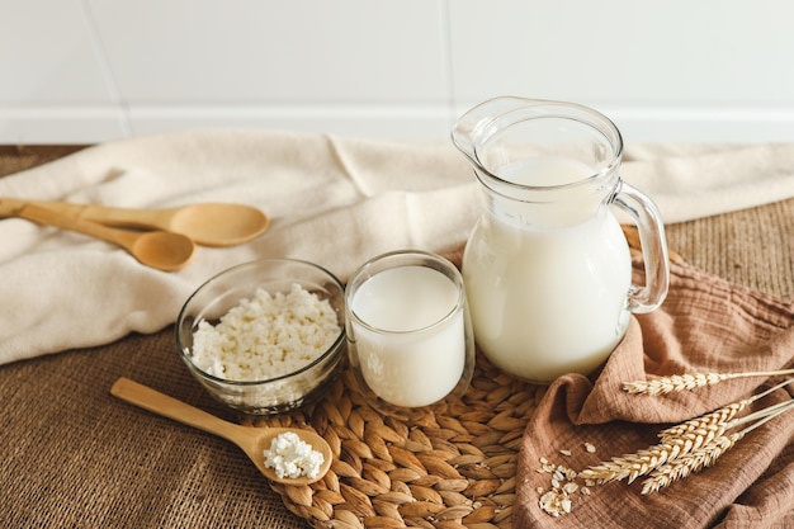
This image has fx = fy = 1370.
What's the depth of the spot at pixel x=355, y=190 in this frame?
Answer: 1250 mm
Quick check: how far is the wooden spoon handle at x=174, y=409 from the cottage cheese in bowl at x=265, y=335?
Answer: 88 mm
Depth to the cottage cheese in bowl, please.
Answer: 1044 mm
distance camera the wheat ear at x=685, y=440
Answer: 934 mm
For this image, determine the depth of the wheat stalk at x=691, y=381.
Answer: 950 mm
Quick sanity check: the wooden spoon handle at x=174, y=409 more than 600 mm out from the camera? (Y/N)
Answer: Y
How much more remote from the camera is the spot at pixel x=430, y=37 than the spot at pixel x=435, y=235?
Answer: 188 mm
how far is it the glass milk jug at x=554, y=237 to the wheat stalk at x=691, y=381
Answer: 140 mm
